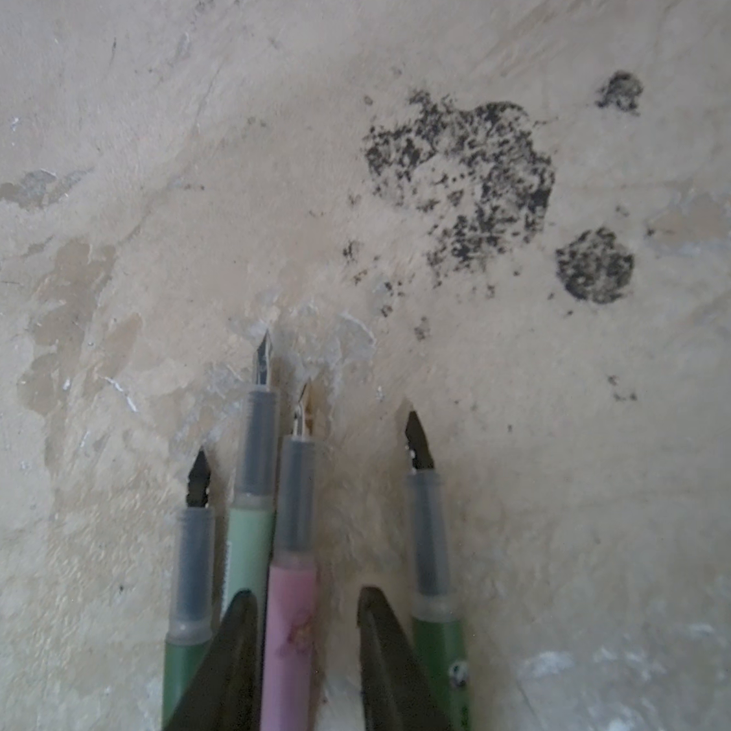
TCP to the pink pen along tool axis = 1.4 centimeters.
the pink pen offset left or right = 0.1 centimeters to the left.
